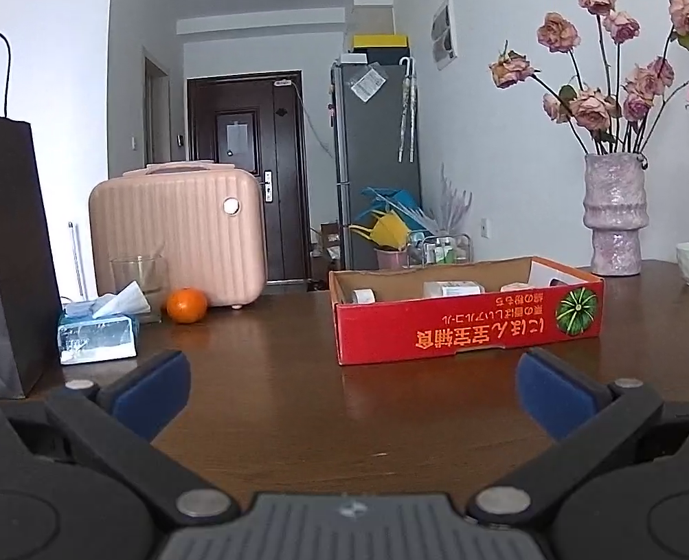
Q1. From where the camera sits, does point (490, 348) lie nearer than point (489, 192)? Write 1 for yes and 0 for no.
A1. 1

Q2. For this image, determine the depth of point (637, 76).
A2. About 0.74 metres.

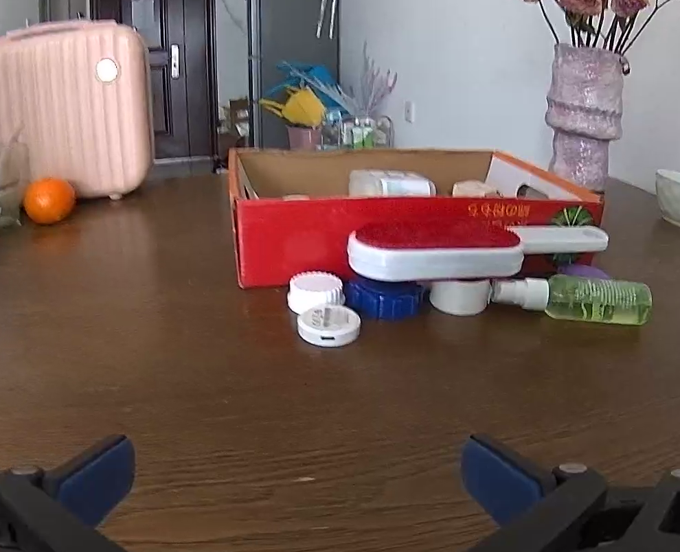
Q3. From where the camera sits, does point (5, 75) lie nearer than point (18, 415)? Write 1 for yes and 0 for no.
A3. 0

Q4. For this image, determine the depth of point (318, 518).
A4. About 0.19 metres.

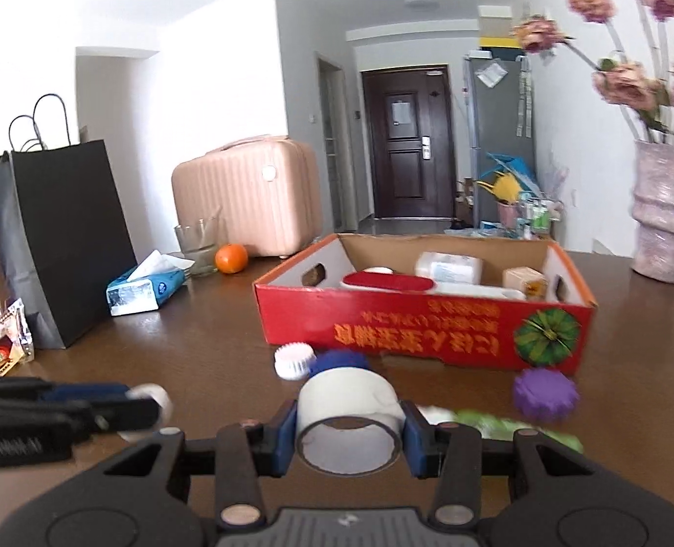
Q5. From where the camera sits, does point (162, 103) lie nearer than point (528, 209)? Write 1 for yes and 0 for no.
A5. 0

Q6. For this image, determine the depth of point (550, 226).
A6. About 1.91 metres.

